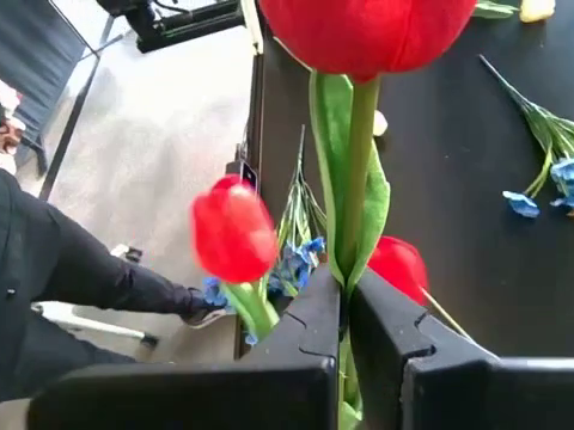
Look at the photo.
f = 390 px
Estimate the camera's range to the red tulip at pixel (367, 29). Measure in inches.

2.7 in.

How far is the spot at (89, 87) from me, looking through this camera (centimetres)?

I'd say 255.0 cm.

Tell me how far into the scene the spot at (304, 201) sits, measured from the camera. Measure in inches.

Somewhere near 20.1 in.

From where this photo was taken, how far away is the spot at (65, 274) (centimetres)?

Approximately 80.6 cm.

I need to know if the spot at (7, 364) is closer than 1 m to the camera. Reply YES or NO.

YES

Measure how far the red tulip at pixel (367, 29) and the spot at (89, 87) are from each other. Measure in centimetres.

Best guess: 289.5 cm.

